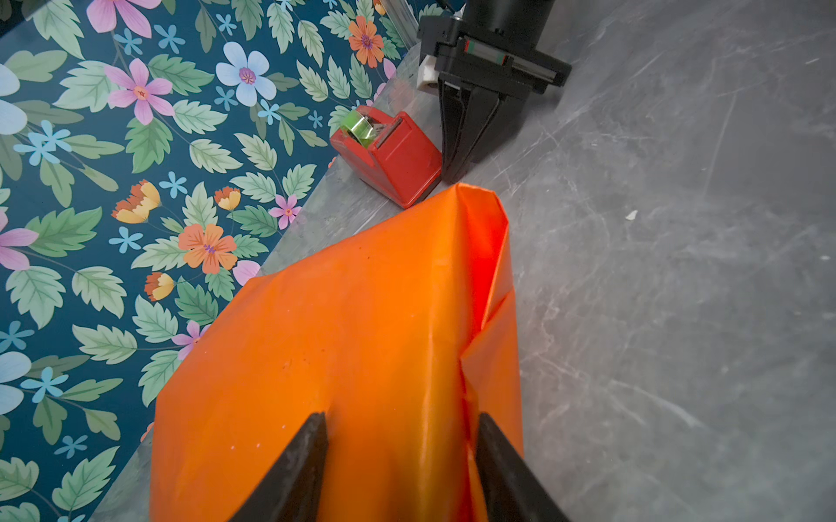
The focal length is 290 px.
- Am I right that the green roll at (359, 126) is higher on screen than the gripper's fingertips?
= yes
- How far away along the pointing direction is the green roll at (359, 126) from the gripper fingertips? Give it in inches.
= 10.7
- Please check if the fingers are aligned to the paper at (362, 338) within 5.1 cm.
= yes
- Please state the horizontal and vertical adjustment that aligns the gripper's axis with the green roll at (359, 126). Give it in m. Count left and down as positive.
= (0.039, -0.071)
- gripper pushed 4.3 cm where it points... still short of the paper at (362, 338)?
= no
